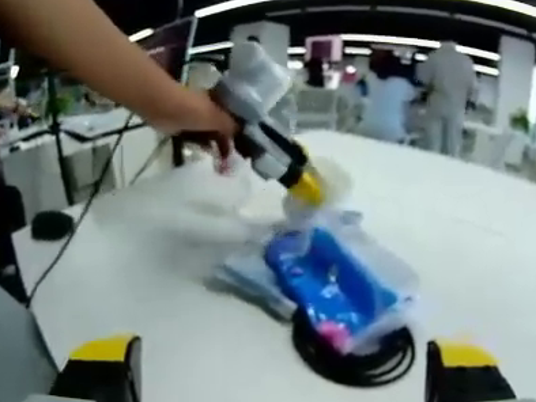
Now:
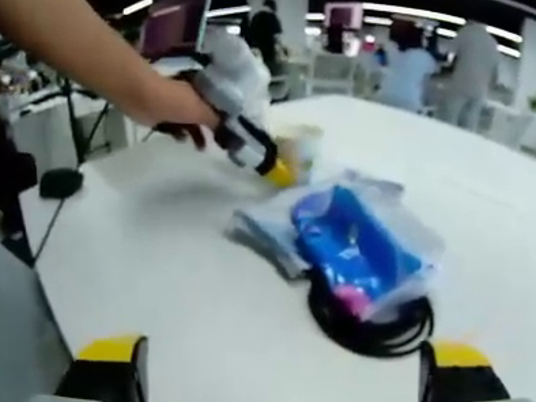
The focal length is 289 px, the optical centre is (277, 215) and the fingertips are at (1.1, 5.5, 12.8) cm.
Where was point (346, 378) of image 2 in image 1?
out of view
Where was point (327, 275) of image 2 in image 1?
[309, 313]
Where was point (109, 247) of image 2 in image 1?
[102, 290]
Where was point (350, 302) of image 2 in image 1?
[331, 337]
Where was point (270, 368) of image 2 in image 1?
out of view
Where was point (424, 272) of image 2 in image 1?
[401, 305]
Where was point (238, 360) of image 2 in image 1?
[228, 396]
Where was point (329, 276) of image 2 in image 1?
[311, 314]
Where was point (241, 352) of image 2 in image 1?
[231, 389]
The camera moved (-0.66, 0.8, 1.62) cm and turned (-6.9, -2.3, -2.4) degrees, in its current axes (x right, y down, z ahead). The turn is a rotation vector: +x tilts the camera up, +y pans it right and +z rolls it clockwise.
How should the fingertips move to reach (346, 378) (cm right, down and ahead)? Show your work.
Match in image 1: out of view, so can't triangulate
Depth by eye ≈ 17.9 cm
Right of the camera ≈ 4.9 cm
Down from the camera ≈ 11.7 cm
Offset = (right, down, depth) - fingertips = (4.9, 11.7, 17.9) - (1.1, 5.5, 12.8) = (3.8, 6.2, 5.1) cm
If I closed now, would that point be between the fingertips? no
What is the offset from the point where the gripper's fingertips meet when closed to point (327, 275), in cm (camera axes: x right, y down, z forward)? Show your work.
Match in image 1: (309, 313)
Lens distortion: small
Without the rotation = (309, 313) rotated by (6.9, 2.3, 2.4) degrees = (316, 277)
Disparity in x = 316 - 327 = -11 px
Pixels from centre = 316 - 277 = 39 px
Depth = (focal length * move right - pixels from centre * move ahead) / disparity = (289 * (-0.66) - 39 * 1.62) / (-11) = (-190.74 - 63.18) / (-11) = -253.92 / (-11) = 23.1 cm
Right of the camera = (x - centre x) * depth / focal length = (327 - 277) * 23.1 / 289 = 4.0 cm
Down from the camera = (y - centre y) * depth / focal length = (275 - 215) * 23.1 / 289 = 4.8 cm
Offset = (right, down, depth) - fingertips = (4.0, 4.8, 23.1) - (1.1, 5.5, 12.8) = (2.9, -0.7, 10.3) cm
If I closed now, would that point be between the fingertips? no
